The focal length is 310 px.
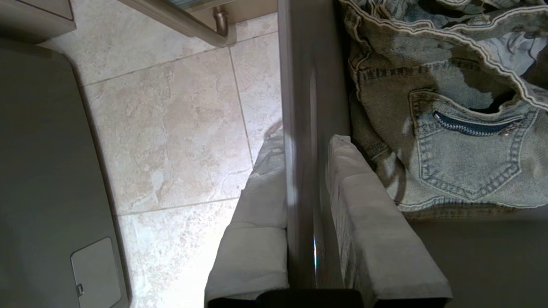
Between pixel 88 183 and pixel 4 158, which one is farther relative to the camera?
pixel 88 183

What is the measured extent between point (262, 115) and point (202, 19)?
23.2cm

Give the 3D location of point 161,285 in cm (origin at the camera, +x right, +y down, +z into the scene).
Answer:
(-30.0, 35.1, 80.6)

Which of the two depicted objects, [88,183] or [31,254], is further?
[88,183]

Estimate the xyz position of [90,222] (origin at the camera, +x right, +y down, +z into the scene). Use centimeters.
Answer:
(-45.2, 16.9, 74.6)

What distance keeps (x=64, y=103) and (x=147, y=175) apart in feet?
0.846

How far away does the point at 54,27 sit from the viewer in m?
0.777

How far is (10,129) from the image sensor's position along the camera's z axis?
60.4cm

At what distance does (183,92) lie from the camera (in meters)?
0.750

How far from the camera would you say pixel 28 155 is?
0.631 m

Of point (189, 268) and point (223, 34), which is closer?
point (223, 34)

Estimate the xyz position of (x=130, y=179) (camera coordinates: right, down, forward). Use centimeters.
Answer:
(-38.1, 6.7, 81.0)

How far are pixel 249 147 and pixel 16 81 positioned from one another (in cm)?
49.9

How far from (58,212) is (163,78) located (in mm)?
386

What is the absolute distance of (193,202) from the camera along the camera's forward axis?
760 mm

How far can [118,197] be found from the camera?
0.824m

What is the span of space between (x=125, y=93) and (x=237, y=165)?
1.184 ft

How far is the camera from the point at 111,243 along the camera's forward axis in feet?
2.605

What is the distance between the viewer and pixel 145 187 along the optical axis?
798 mm

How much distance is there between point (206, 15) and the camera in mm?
612

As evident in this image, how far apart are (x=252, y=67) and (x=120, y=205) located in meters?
0.513
